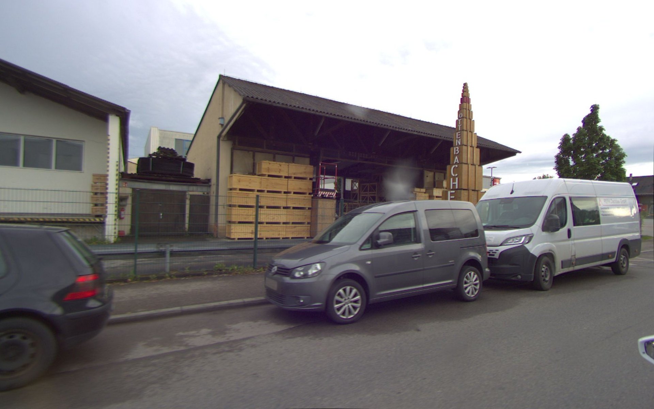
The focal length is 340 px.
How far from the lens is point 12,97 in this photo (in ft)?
41.8

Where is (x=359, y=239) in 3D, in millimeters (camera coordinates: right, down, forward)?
(456, 466, 5067)

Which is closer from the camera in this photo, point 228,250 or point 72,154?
point 228,250

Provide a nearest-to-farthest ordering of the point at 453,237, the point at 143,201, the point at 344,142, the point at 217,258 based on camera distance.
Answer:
1. the point at 453,237
2. the point at 217,258
3. the point at 143,201
4. the point at 344,142

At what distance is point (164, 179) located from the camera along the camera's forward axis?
57.2ft

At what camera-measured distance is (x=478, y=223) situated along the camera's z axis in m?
6.47

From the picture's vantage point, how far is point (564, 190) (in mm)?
7863

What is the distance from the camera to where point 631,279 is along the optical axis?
8038 millimetres

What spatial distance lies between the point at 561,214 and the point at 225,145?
13.4 meters

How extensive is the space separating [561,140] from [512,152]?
590 cm

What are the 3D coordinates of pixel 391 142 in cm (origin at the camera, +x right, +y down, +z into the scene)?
(344, -344, 1871)

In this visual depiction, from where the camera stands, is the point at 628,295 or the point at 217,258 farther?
the point at 217,258

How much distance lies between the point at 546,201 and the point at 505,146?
16.3 metres

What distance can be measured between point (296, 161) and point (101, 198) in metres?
8.70

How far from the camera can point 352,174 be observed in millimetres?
30242

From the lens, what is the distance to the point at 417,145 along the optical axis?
22.7m

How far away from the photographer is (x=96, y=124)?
14098 millimetres

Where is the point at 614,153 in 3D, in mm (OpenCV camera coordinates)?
(19620, -3501, 23098)

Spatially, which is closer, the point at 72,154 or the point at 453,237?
the point at 453,237

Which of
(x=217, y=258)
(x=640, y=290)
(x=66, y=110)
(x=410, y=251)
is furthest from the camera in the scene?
(x=66, y=110)

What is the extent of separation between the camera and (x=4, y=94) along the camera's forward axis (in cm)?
1260

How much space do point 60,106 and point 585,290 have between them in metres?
18.2

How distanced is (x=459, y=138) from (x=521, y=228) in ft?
23.1
